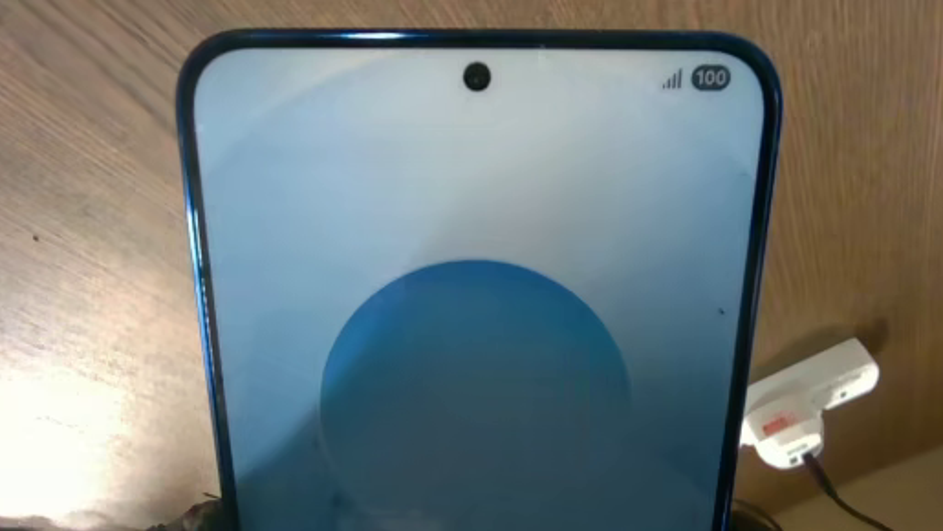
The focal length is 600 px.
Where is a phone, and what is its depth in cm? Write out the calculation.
Location: (476, 195)
Edge pixels: (204, 345), (749, 345)
Span in the image = 749 − 204 = 545 px
True span ≈ 7.6 cm
Depth = focal length × true span / span in the image = 600 × 7.6 / 545 = 8.4 cm
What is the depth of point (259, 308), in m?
0.082
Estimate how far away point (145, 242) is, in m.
0.243
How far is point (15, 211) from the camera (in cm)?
21.9
